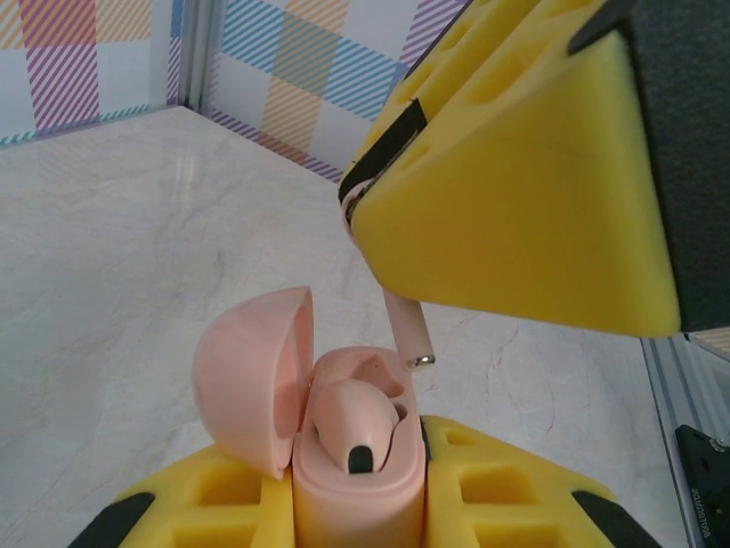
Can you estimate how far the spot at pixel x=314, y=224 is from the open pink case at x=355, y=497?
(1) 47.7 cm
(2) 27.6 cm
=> (1)
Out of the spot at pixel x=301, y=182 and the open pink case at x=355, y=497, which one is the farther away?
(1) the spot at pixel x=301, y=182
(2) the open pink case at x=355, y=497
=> (1)
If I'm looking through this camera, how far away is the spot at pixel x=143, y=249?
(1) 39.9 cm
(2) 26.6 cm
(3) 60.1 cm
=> (1)
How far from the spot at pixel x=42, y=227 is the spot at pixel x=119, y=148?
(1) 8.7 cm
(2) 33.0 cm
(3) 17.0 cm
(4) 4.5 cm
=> (3)
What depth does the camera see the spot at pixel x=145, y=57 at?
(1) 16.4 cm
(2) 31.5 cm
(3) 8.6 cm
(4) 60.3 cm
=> (4)
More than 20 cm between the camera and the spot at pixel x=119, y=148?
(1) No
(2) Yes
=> (2)
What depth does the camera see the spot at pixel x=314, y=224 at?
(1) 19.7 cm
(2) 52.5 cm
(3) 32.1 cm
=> (2)
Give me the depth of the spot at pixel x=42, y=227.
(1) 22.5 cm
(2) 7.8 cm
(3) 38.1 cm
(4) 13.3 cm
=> (3)
